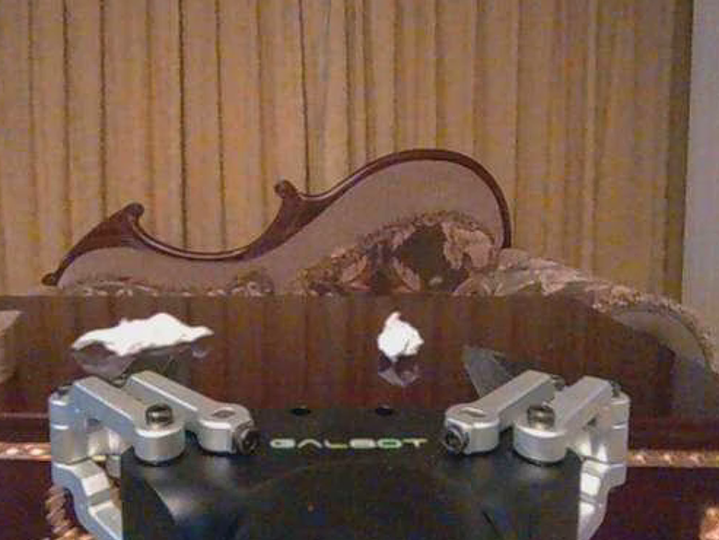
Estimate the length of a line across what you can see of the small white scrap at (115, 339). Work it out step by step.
Actual span: about 12.8 cm
Endpoints: (73, 348), (186, 324)
Span in pixels = sqrt((186 - 73)^2 + (348 - 324)^2) = 116 px
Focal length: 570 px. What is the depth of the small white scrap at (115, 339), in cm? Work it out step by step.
Distance = focal length * actual span / span in pixels = 570 * 12.8 / 116 = 62.9 cm
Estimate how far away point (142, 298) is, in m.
0.905
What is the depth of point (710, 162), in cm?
203.2
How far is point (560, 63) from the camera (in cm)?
253.2
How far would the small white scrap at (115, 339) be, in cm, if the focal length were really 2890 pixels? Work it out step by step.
Distance = focal length * actual span / span in pixels = 2890 * 12.8 / 116 = 318.9 cm
